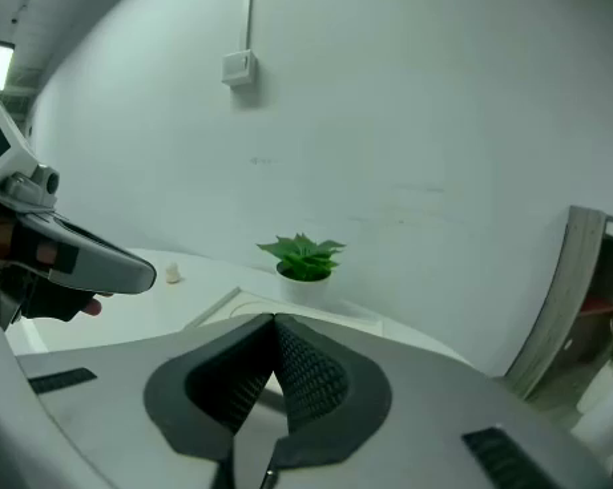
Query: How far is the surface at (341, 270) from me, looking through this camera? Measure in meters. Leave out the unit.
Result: 0.564
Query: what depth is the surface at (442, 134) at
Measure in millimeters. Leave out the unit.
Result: 417
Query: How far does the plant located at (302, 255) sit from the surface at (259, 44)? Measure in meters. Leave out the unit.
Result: 0.617
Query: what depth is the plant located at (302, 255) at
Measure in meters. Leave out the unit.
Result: 0.383
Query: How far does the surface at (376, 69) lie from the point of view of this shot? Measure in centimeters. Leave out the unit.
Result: 39.4
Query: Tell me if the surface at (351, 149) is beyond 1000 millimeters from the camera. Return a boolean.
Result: False
